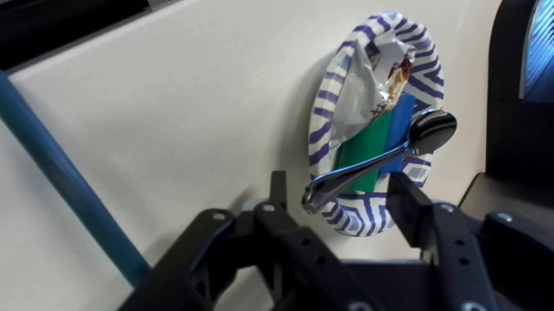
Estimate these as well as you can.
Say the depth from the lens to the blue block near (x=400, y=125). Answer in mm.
~232mm.

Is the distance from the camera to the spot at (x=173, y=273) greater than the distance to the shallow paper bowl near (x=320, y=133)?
No.

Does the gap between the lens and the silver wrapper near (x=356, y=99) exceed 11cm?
Yes.

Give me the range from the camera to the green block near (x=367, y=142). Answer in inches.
~8.6in.

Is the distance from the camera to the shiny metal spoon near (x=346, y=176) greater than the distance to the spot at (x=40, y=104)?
Yes.

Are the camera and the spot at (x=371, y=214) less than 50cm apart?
Yes.

